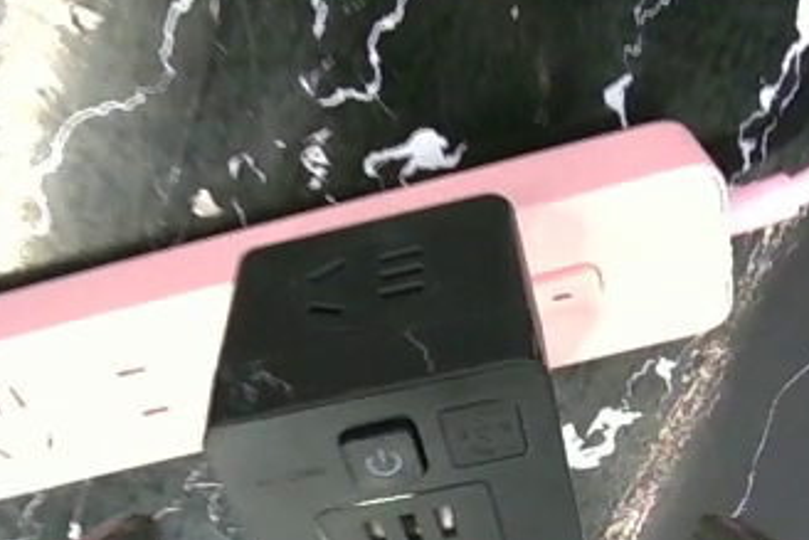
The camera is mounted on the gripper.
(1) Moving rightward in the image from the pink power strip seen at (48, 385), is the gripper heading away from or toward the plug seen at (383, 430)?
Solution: toward
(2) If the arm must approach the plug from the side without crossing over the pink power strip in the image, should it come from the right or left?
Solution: right
